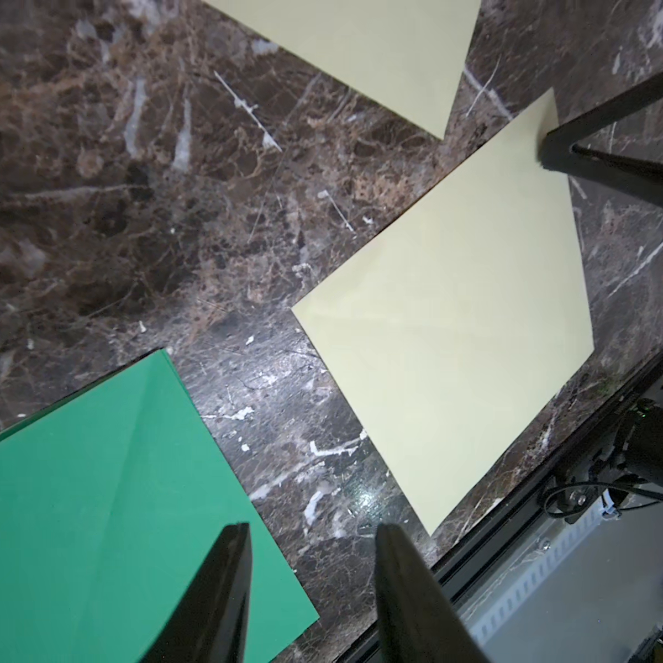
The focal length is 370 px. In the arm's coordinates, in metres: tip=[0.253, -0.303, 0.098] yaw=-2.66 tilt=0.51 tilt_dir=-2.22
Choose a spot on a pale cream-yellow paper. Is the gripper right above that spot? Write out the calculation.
Pale cream-yellow paper: at (446, 325)
Spot straight below the gripper: (225, 403)
Gap right in the picture: about 0.134 m
Gap up in the picture: about 0.019 m
Picture right, in the arm's axes = (cos(yaw), sin(yaw)) = (cos(-2.66), sin(-2.66)) = (-0.886, -0.463)
Picture up, in the arm's axes = (-sin(yaw), cos(yaw)) = (0.463, -0.886)
Move = gap right * picture right + gap up * picture up = 0.134 * (-0.886, -0.463) + 0.019 * (0.463, -0.886) = (-0.110, -0.079) m
Target = tip + move = (0.253, -0.303) + (-0.110, -0.079) = (0.143, -0.382) m
Distance to move = sqrt((-0.110)^2 + (-0.079)^2) = 0.135 m
Lined up (within 0.02 m)? 0.135 >= 0.02, so no
